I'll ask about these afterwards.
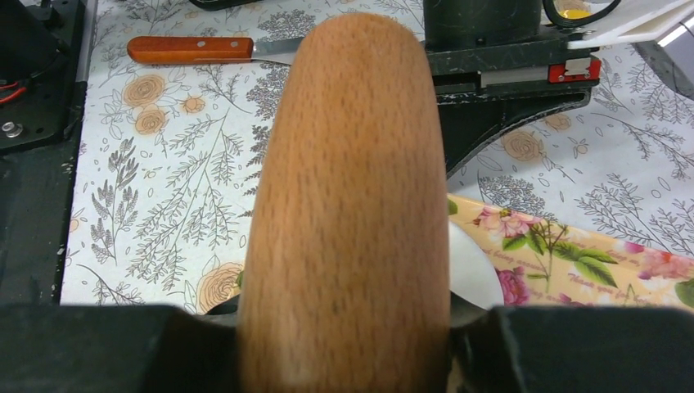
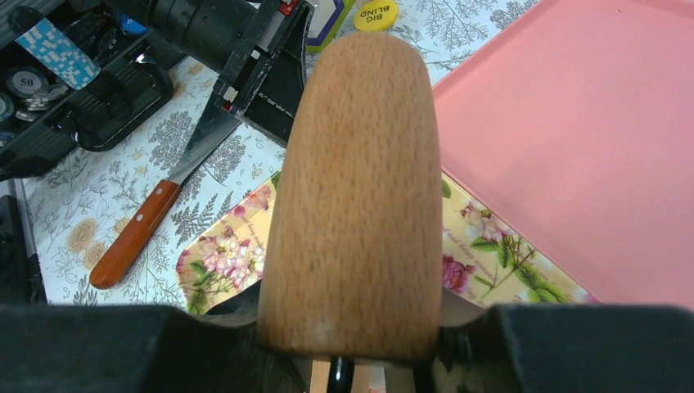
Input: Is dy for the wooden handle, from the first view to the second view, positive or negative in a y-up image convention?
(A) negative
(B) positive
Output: (A)
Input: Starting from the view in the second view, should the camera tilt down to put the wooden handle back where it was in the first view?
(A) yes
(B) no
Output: (A)
